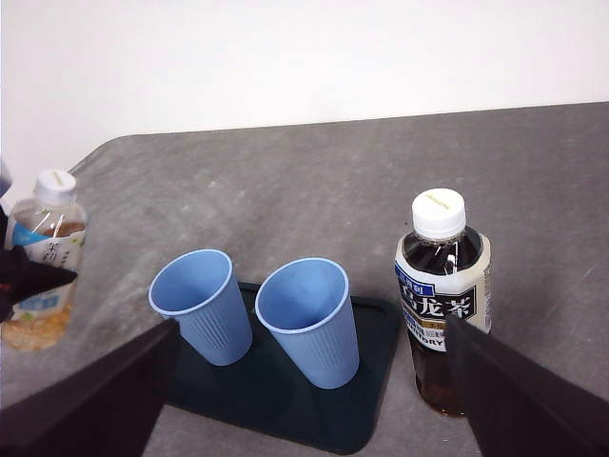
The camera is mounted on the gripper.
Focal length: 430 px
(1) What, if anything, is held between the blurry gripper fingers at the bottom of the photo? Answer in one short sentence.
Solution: The gripper fingers at the bottom are apart and hold nothing between them.
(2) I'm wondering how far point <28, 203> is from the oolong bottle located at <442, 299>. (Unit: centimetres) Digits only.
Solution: 34.5
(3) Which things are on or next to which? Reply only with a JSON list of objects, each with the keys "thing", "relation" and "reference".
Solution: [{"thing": "left blue cup", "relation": "on", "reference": "dark tray"}, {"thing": "right blue cup", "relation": "on", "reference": "dark tray"}, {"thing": "left blue cup", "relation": "next to", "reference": "right blue cup"}, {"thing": "dark tray", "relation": "on", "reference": "grey table"}, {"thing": "bottle of dark drink", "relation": "next to", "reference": "dark tray"}]
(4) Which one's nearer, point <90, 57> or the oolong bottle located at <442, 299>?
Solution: oolong bottle located at <442, 299>
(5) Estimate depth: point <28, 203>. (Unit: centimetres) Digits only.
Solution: 36.8
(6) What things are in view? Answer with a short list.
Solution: two blue cups, a dark tray, two bottles with white caps, a grey table
